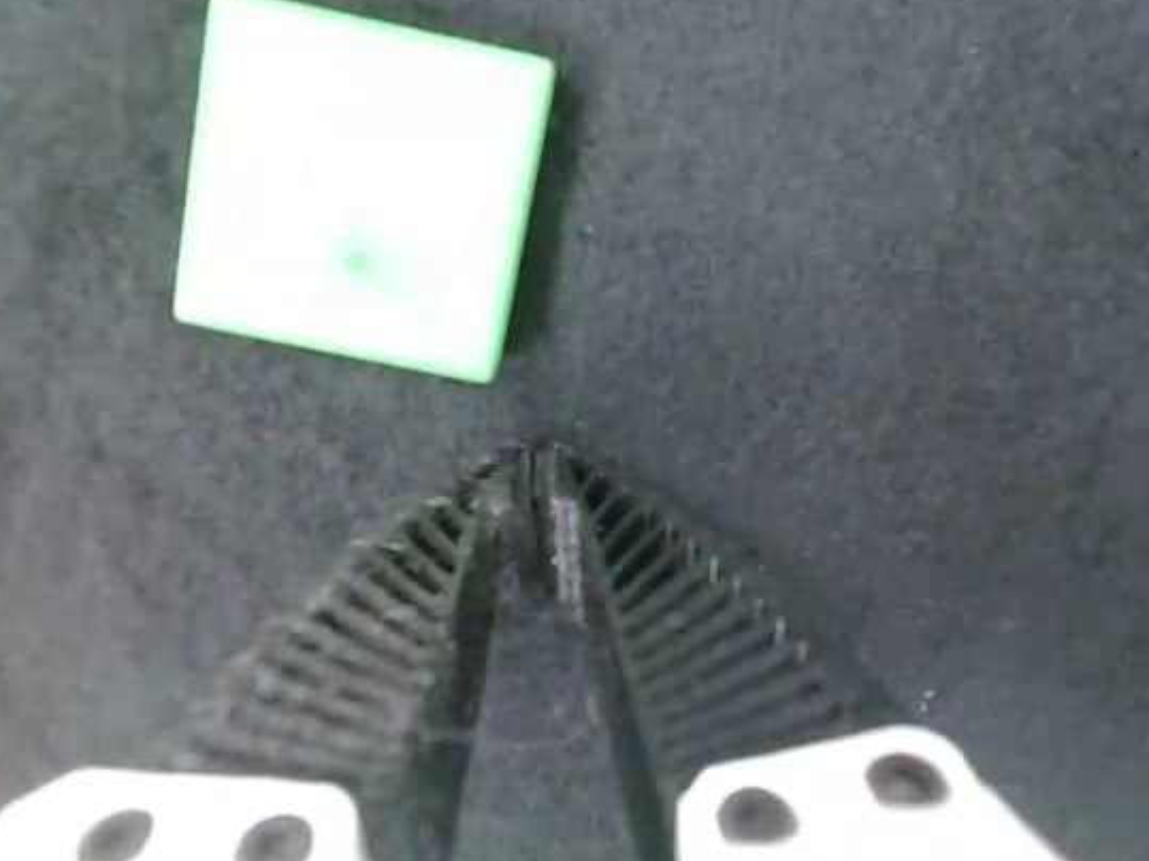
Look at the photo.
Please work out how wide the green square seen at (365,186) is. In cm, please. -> 3.6cm
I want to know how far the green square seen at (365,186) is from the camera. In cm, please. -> 10.3cm
